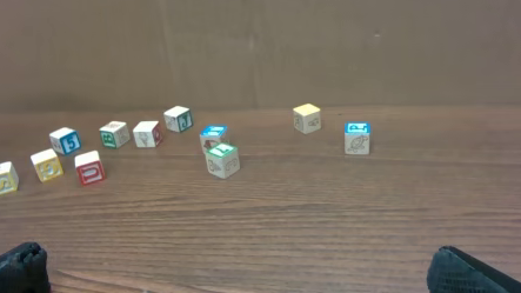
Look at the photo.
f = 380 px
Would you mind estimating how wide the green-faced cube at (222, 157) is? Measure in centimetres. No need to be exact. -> 4 cm.
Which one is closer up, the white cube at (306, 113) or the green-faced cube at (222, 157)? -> The green-faced cube.
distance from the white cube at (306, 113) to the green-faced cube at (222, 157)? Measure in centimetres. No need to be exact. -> 14 cm.
